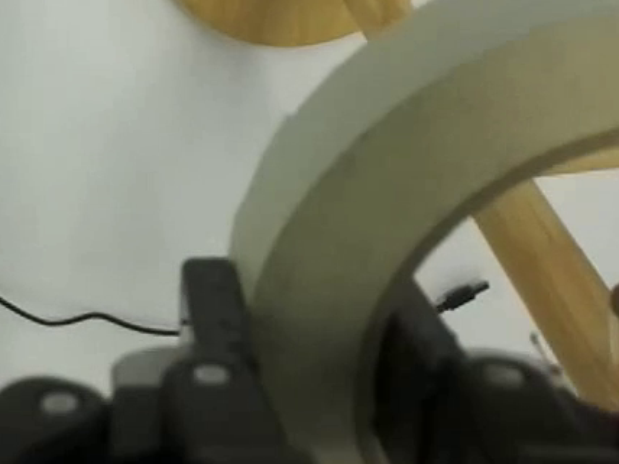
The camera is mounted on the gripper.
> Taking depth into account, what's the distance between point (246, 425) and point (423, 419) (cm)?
The distance is about 3.3 centimeters.
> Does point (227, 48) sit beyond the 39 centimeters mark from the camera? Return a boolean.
true
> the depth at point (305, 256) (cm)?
It's 14.4 centimeters away.
